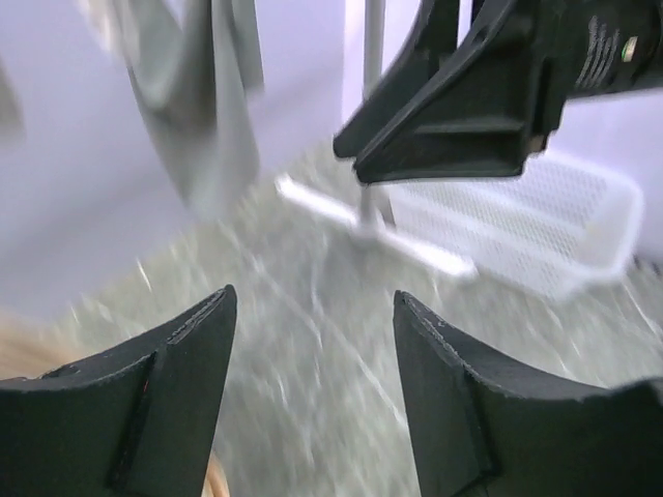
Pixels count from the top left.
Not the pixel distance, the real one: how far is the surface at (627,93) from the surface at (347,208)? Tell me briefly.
Best guess: 517 mm.
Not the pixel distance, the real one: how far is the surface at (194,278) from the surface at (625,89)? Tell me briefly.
Best guess: 545 mm.
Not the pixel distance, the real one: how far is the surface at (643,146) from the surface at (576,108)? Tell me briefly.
Best guess: 112 mm.
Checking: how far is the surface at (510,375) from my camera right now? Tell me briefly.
75 mm or so.
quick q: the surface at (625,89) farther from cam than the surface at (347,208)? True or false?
False.
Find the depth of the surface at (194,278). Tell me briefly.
It's about 603 mm away.
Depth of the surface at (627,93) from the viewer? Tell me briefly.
Roughly 216 mm.
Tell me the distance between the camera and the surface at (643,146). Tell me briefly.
604 mm or so.
